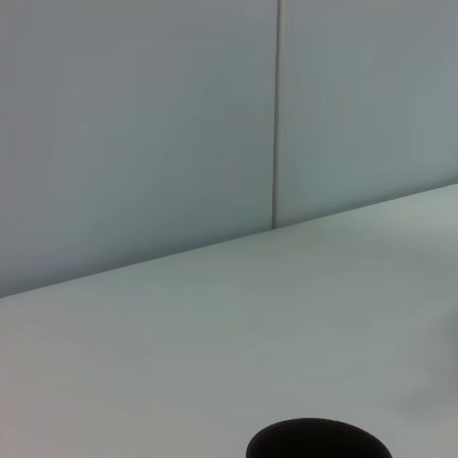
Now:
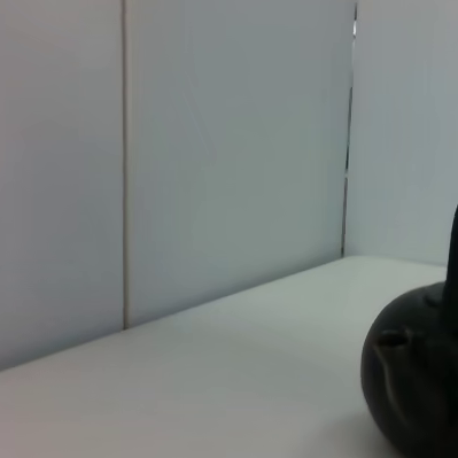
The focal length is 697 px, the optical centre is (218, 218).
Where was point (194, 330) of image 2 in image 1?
[337, 231]
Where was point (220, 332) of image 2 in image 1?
[363, 234]
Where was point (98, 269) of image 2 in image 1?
[251, 172]
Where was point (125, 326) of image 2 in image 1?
[273, 226]
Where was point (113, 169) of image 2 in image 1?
[266, 80]
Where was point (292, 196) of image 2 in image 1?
[434, 112]
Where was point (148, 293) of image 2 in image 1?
[295, 198]
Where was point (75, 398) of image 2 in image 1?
[237, 278]
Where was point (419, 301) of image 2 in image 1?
out of view
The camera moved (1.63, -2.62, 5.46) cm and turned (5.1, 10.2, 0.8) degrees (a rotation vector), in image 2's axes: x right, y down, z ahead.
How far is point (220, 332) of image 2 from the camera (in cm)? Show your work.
In image 1: (363, 234)
Lens distortion: small
Corrected for the turn = (363, 234) rotated by (-5.1, -10.2, -0.8) degrees = (238, 294)
Shift in y = 294 − 332 = -38 px
Pixels from centre = 294 − 218 = 76 px
Depth = (focal length × move down − pixels from centre × move ahead) / shift = (697 × (-2.62) − 76 × 5.46) / (-38) = (-1826.14 − 414.96) / (-38) = -2241.1 / (-38) = 59.0 cm
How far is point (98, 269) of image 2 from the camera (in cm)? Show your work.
In image 1: (251, 172)
Lens distortion: small
Corrected for the turn = (251, 172) rotated by (-5.1, -10.2, -0.8) degrees = (126, 235)
Shift in y = 235 − 269 = -34 px
Pixels from centre = 235 − 218 = 17 px
Depth = (focal length × move down − pixels from centre × move ahead) / shift = (697 × (-2.62) − 17 × 5.46) / (-34) = (-1826.14 − 92.82) / (-34) = -1918.96 / (-34) = 56.4 cm
